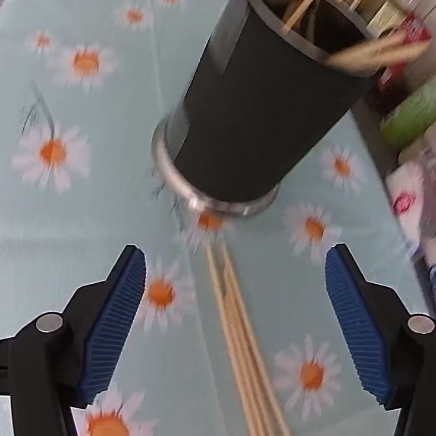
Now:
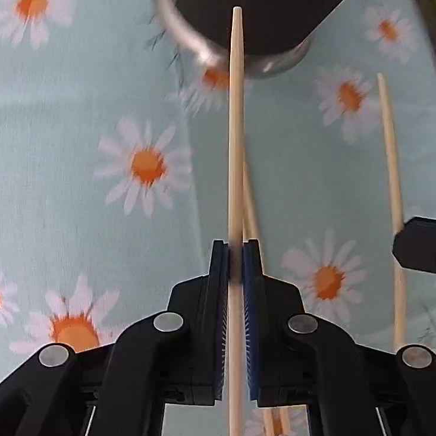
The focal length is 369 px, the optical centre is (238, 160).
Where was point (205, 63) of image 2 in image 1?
[196, 208]
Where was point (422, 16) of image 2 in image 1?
[369, 148]
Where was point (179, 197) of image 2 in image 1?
[187, 317]
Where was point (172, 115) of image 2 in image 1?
[176, 252]
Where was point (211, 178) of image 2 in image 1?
[211, 301]
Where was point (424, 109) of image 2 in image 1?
[378, 229]
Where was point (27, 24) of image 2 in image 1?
[51, 170]
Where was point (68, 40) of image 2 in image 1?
[87, 188]
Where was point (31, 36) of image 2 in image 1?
[55, 181]
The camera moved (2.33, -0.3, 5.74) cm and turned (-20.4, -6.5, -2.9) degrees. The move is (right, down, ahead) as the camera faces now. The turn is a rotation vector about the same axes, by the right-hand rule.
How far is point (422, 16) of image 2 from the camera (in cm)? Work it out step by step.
Same point in image 1: (369, 148)
Lens distortion: too large to triangulate
Depth ≈ 33.1 cm
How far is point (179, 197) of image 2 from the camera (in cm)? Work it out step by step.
Same point in image 1: (187, 317)
Lens distortion: too large to triangulate
Depth ≈ 20.4 cm
